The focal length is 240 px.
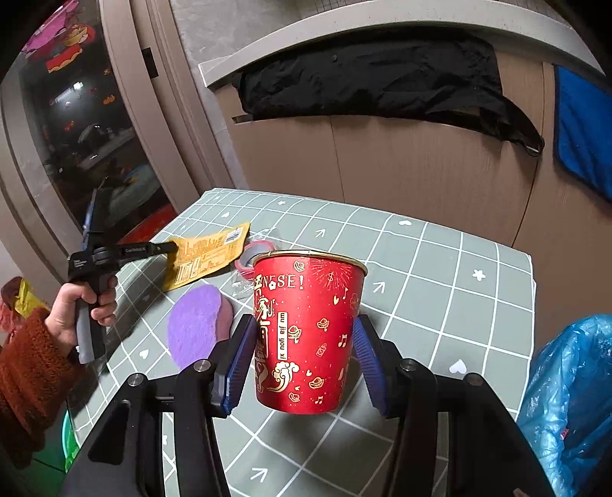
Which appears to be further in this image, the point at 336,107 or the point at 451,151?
the point at 336,107

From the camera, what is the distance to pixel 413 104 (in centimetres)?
30.2

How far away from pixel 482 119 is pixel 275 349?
0.399 meters

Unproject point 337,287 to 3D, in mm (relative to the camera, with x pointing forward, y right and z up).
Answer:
(109, 15, -13)

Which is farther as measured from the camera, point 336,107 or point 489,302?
point 336,107

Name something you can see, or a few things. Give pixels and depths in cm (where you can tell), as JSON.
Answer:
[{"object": "blue towel", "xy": [581, 129]}, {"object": "black cloth", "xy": [367, 80], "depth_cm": 31.7}, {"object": "clear wrapper", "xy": [244, 287]}, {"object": "blue plastic bag", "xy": [570, 401]}, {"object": "red paper cup", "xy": [306, 337], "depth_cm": 10.2}, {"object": "yellow packet", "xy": [206, 256], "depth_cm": 30.4}]

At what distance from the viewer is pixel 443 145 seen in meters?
0.322

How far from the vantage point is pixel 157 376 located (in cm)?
19.2

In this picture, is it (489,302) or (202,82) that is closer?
(489,302)

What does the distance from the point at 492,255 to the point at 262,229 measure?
0.294 meters

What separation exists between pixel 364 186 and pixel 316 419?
0.494 m

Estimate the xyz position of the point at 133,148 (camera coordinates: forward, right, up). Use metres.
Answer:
(1.263, -1.271, 0.821)

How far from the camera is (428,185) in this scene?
39.8 cm

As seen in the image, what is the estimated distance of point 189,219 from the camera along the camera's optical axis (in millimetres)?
427

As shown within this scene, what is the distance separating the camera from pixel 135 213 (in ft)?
3.187

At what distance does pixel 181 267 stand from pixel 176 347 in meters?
0.150

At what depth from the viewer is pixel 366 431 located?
129 millimetres

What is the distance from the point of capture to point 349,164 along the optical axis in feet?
1.674
